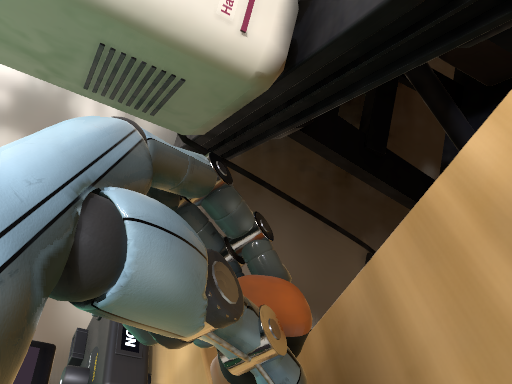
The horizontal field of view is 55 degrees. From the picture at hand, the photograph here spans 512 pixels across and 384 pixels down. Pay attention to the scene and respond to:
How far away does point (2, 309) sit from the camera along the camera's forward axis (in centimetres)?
6.8

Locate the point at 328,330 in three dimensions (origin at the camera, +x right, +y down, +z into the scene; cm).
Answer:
(5.8, 11.0, 38.8)

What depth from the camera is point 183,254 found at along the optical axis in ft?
0.390

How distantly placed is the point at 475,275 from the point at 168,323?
216 mm

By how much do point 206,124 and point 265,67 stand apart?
0.422 feet

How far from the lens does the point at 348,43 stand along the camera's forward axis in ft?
1.175

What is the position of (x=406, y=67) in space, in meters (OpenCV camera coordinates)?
(0.114, -0.094, 0.370)

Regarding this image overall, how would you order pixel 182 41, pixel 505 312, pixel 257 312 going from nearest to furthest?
pixel 257 312
pixel 505 312
pixel 182 41

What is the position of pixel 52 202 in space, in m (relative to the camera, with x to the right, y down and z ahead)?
(-0.039, 0.002, 0.092)

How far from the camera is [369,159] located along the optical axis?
30.33 inches

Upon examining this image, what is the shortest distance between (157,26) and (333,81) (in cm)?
16.1

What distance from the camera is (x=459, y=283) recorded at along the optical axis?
0.949ft

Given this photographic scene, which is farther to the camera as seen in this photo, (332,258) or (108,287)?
(332,258)

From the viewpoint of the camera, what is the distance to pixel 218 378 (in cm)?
19.9

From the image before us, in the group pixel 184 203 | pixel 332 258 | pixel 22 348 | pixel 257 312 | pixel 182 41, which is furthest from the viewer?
pixel 332 258

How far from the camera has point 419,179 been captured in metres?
0.829

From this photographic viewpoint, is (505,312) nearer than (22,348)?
No

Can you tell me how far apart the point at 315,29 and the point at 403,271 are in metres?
0.202

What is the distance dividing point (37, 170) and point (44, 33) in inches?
12.37

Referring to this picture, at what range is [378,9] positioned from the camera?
31.6 centimetres

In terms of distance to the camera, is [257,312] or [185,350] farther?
[185,350]

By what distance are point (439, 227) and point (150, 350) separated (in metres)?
0.275

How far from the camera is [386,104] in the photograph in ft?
2.593
